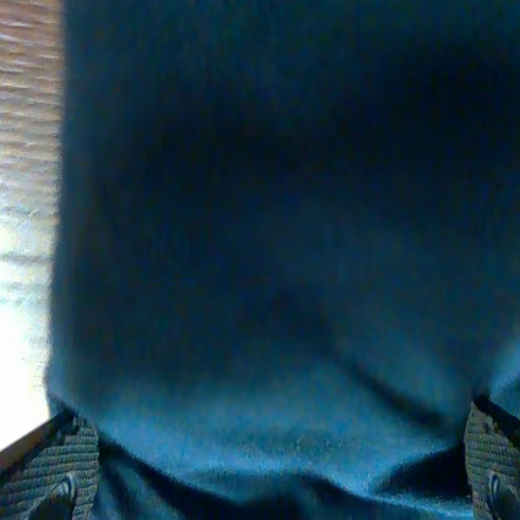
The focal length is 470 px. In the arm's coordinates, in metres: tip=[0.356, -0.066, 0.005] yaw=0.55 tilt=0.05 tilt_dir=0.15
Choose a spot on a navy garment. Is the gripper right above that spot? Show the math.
Navy garment: at (403, 194)
Where the gripper would land: (276, 378)
Gap right in the image ≈ 0.024 m
Gap up in the image ≈ 0.044 m
Image right, in the arm's axes = (cos(yaw), sin(yaw)) = (cos(0.55), sin(0.55)) = (0.853, 0.523)
Image up, in the arm's axes = (-sin(yaw), cos(yaw)) = (-0.523, 0.853)
Move = gap right * image right + gap up * image up = 0.024 * (0.853, 0.523) + 0.044 * (-0.523, 0.853) = (-0.003, 0.050) m
Target = tip + move = (0.356, -0.066) + (-0.003, 0.050) = (0.353, -0.016) m
Distance to move = sqrt((-0.003)^2 + 0.050^2) = 0.050 m
Lined up (within 0.02 m)? 0.050 >= 0.02, so no
